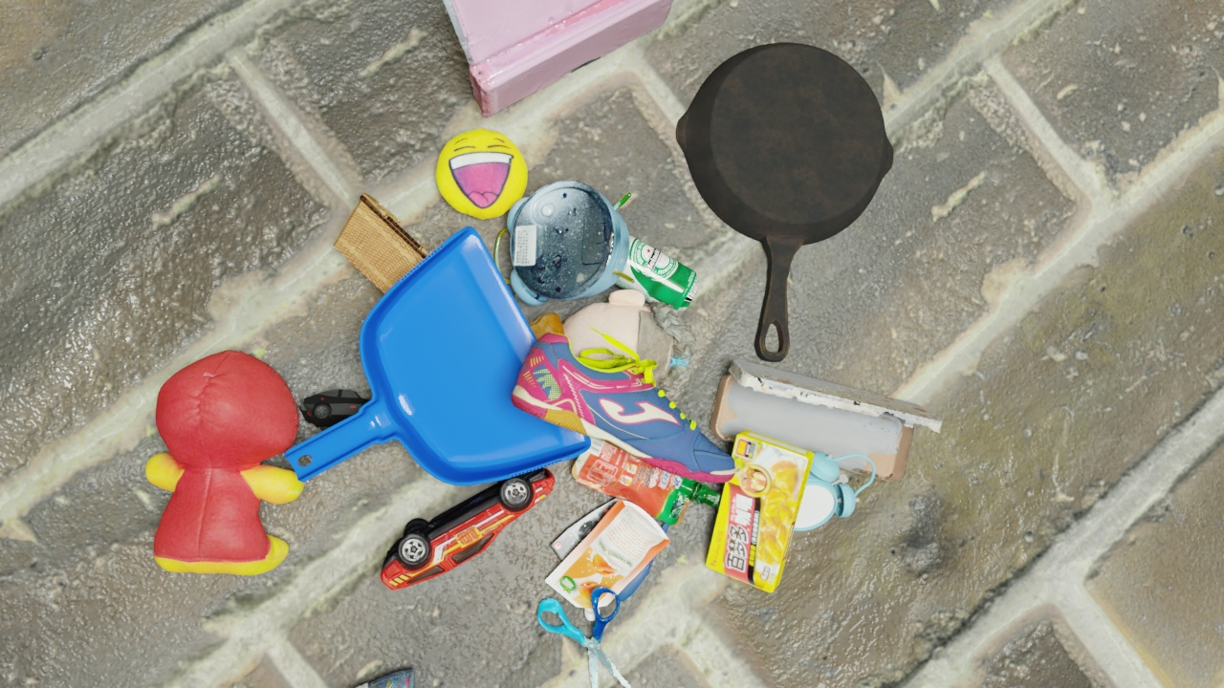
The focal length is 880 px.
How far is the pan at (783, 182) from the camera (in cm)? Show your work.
Edges: (693, 97), (788, 351)
Physical size ≈ 29.2 cm
Size in the image = sqrt((788 - 693)^2 + (351 - 97)^2) = 271 px
Depth = focal length * physical size / size in the image = 880 * 29.2 / 271 = 94.8 cm
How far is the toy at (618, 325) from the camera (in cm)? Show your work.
Edges: (542, 315), (688, 362)
Physical size ≈ 15.7 cm
Size in the image = sqrt((688 - 542)^2 + (362 - 315)^2) = 153 px
Depth = focal length * physical size / size in the image = 880 * 15.7 / 153 = 90.3 cm
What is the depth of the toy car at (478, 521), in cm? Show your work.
Edges: (383, 563), (553, 489)
Physical size ≈ 18.3 cm
Size in the image = sqrt((553 - 383)^2 + (563 - 489)^2) = 185 px
Depth = focal length * physical size / size in the image = 880 * 18.3 / 185 = 87.0 cm
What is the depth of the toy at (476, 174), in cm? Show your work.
Edges: (434, 175), (527, 175)
Physical size ≈ 9.6 cm
Size in the image = 527 - 434 = 93 px
Depth = focal length * physical size / size in the image = 880 * 9.6 / 93 = 90.8 cm
